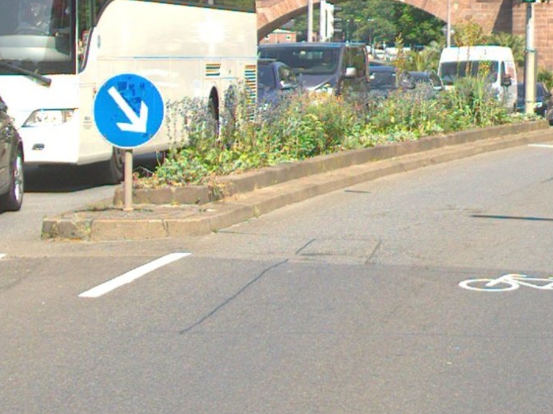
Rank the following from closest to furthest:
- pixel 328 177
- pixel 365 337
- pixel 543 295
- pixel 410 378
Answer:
pixel 410 378, pixel 365 337, pixel 543 295, pixel 328 177

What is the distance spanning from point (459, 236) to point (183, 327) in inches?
276

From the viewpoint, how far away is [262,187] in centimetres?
2445

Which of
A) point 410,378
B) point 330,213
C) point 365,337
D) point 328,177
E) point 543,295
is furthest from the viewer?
point 328,177

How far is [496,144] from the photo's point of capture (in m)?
38.5

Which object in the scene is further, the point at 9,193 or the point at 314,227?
the point at 9,193

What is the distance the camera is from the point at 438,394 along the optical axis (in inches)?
471

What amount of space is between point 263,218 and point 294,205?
189 centimetres

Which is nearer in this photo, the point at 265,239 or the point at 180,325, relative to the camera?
the point at 180,325

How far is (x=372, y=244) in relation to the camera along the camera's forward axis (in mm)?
20454

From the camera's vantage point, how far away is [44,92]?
2904 centimetres

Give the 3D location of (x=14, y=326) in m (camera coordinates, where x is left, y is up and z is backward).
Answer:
(1.41, -0.64, -14.66)

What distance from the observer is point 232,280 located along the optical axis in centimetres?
1731

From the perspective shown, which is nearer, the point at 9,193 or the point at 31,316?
the point at 31,316

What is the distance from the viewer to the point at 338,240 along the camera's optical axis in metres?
20.8

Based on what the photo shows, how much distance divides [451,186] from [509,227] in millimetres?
6166

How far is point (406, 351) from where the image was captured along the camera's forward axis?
1367 centimetres

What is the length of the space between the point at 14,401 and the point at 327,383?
4.76ft

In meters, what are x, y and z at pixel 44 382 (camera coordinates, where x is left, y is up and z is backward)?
(1.05, -0.79, -12.37)

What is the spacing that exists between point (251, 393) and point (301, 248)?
807cm

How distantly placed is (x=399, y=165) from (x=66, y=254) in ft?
40.0

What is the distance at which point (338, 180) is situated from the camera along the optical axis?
27082 millimetres

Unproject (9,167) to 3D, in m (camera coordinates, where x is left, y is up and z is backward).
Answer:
(2.36, 0.34, -24.02)
